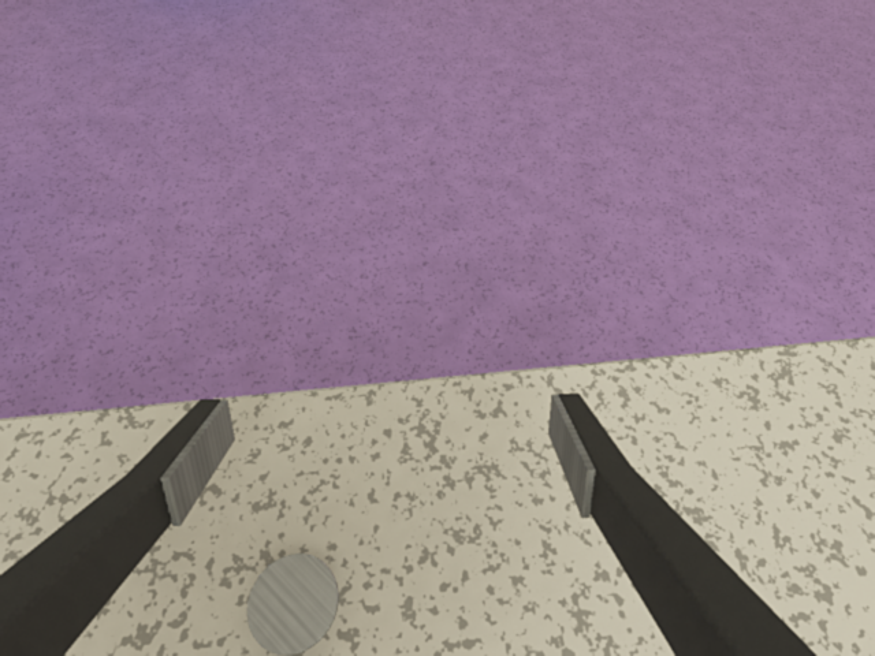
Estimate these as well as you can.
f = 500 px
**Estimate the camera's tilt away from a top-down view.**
Approx. 35 degrees

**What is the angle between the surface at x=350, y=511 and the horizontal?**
Approx. 0 degrees

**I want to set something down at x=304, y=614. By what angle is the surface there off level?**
Approx. 0 degrees

